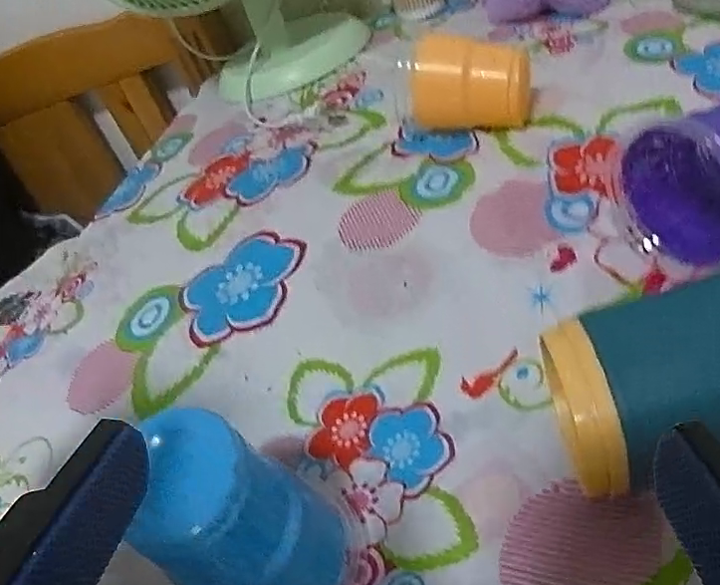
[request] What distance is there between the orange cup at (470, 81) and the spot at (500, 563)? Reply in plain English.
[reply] Looks like 28.6 cm.
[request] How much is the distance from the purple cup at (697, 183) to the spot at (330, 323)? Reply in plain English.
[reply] About 20.8 cm.
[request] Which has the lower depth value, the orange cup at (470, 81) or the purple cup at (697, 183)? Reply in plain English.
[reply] The purple cup is closest.
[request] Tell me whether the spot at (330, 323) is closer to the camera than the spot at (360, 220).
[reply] Yes.
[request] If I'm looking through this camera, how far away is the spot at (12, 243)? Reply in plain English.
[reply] Depth: 95.1 cm.
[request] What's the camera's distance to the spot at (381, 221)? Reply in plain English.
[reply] Somewhere near 37.0 cm.
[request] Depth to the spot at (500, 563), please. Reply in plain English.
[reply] Its depth is about 20.4 cm.
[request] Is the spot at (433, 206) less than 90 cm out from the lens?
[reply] Yes.
